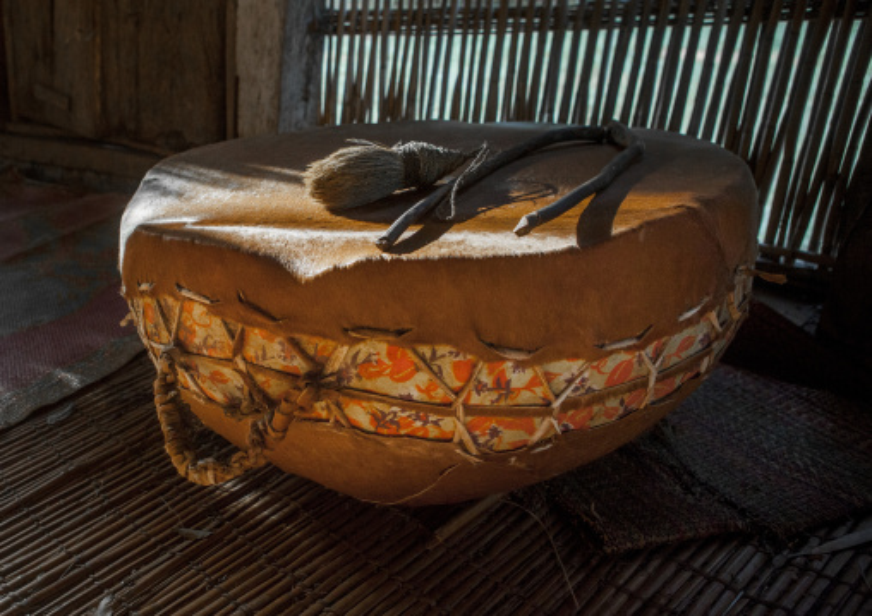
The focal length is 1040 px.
Out of the braided handle at <184, 441> and the large drum, closest to the camera is the large drum.
Measured in 3D, the distance from the large drum at <435, 308> to the braided handle at <184, 441> is 314 mm.
The span of the braided handle at <184, 441> from edge to edge is 118 mm.
The longest side of the large drum is approximately 522 mm.
